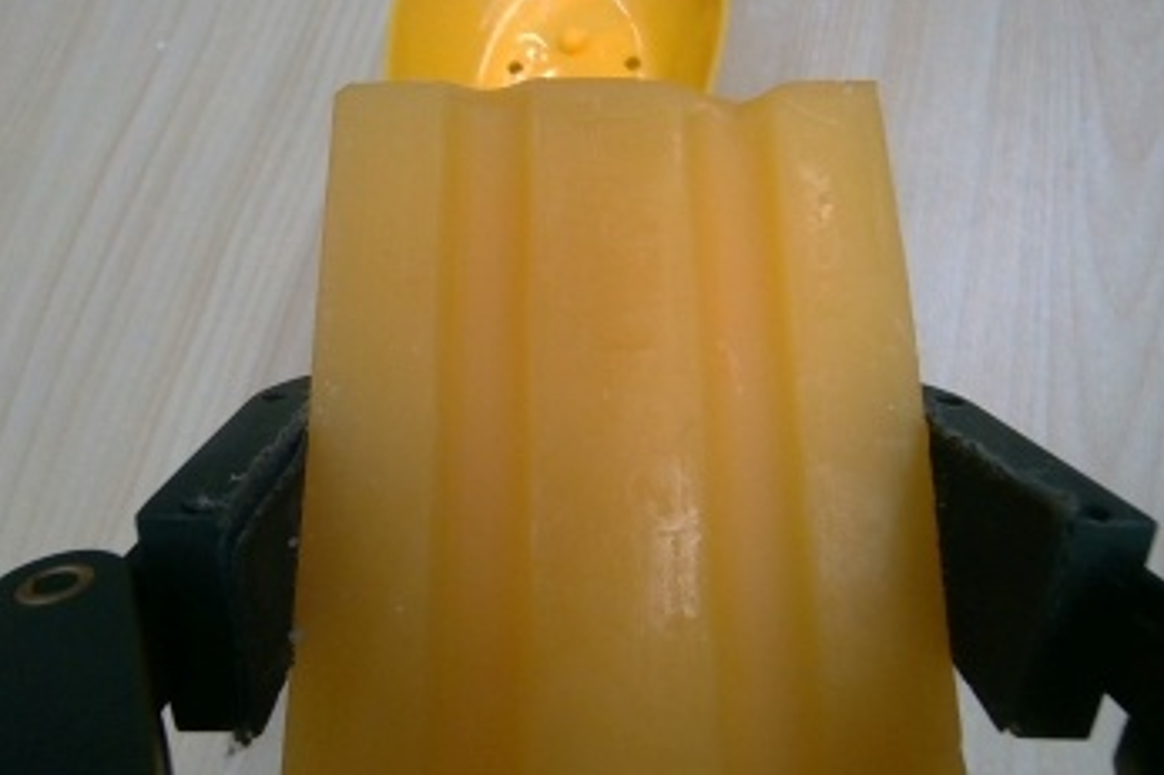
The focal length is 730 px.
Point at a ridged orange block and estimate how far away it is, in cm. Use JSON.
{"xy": [622, 585], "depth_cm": 7.4}
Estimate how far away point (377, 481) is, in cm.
7.7
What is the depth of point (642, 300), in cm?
8.0
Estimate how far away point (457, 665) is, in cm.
7.3
